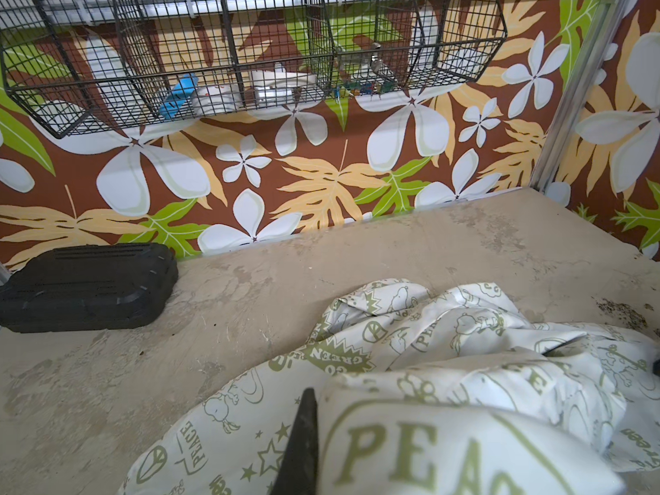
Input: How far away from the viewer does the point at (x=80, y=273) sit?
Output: about 45.4 cm
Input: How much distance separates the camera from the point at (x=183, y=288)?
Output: about 51.6 cm
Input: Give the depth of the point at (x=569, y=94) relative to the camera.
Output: about 64.5 cm
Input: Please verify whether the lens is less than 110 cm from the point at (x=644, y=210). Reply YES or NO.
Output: YES
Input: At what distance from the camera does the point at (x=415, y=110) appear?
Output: about 57.8 cm
